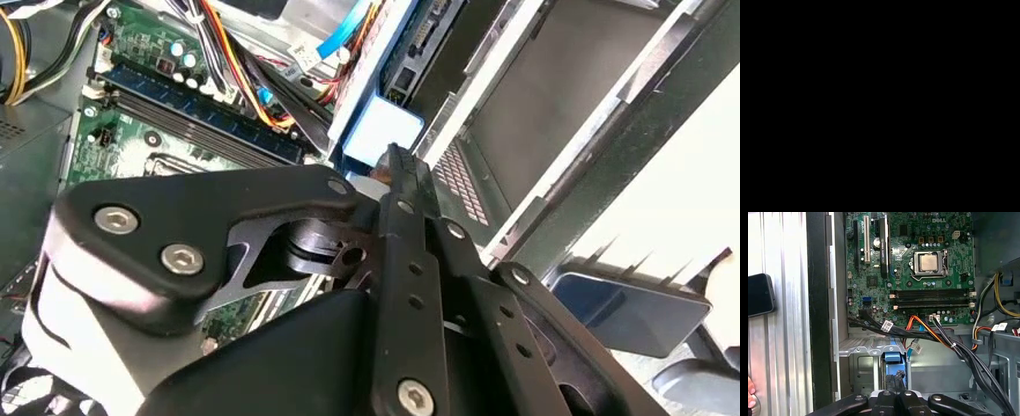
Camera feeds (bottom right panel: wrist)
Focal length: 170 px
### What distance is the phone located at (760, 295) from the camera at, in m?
0.328 metres.

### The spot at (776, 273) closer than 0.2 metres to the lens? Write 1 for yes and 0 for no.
0

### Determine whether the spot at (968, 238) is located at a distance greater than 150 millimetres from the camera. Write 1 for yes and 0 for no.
1

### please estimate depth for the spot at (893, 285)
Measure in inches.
12.7 inches.

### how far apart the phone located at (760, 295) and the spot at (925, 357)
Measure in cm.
35.3 centimetres.

